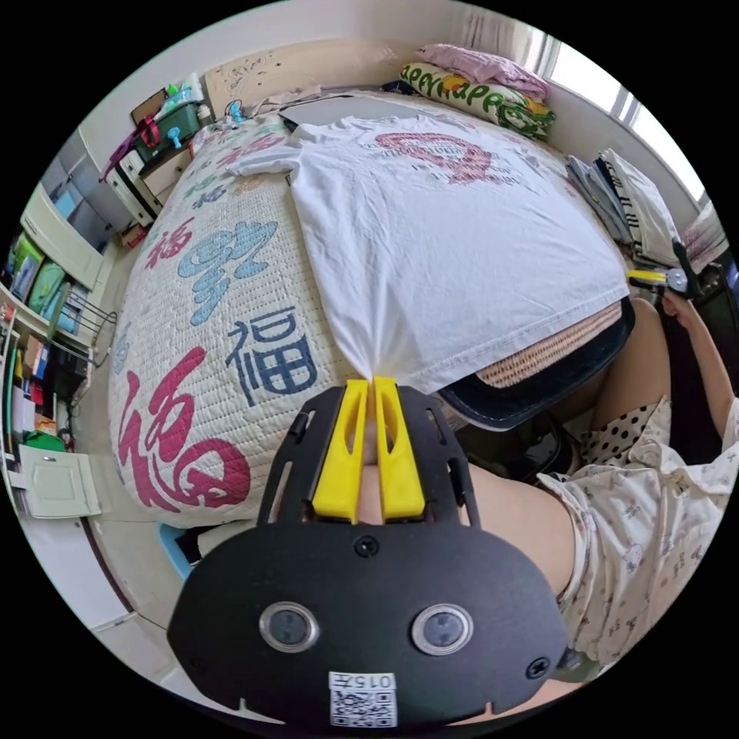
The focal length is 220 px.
1. Along the viewing direction, how far away is the surface at (396, 186)? (Unit: mm) Answer in JSON.
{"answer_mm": 276}
2. Along the viewing direction, how far away is the surface at (504, 272)? (Unit: mm) Answer in JSON.
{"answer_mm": 235}
3. Along the viewing direction, how far away is the surface at (328, 367)? (Unit: mm) Answer in JSON.
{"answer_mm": 215}
4. Along the viewing direction, how far away is the surface at (523, 355)? (Unit: mm) Answer in JSON.
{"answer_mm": 226}
5. Along the viewing direction, how far away is the surface at (378, 362)? (Unit: mm) Answer in JSON.
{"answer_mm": 212}
6. Along the viewing direction, how far away is the surface at (542, 362)? (Unit: mm) Answer in JSON.
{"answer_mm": 229}
7. please estimate depth for the surface at (242, 516)
(Unit: mm) Answer in JSON.
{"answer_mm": 242}
